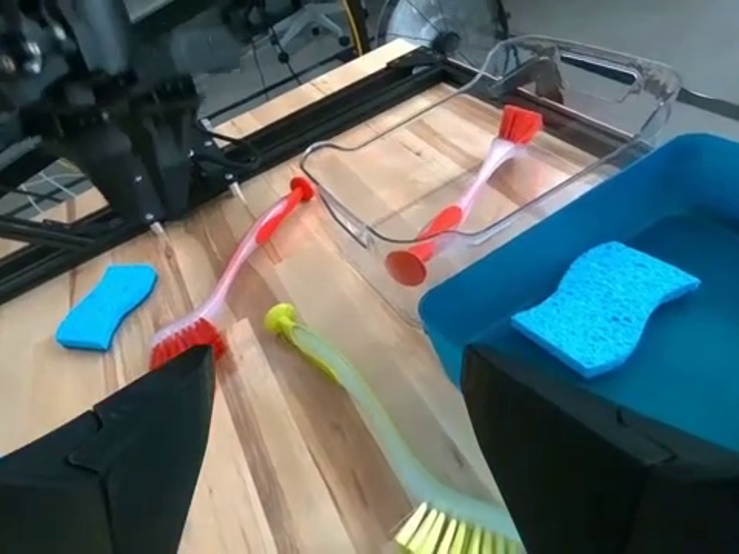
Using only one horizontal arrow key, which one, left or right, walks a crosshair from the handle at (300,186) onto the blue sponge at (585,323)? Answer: right
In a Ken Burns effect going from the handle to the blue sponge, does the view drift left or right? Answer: right
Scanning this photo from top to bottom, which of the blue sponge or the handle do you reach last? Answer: the blue sponge
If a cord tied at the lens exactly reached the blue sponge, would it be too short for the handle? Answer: yes
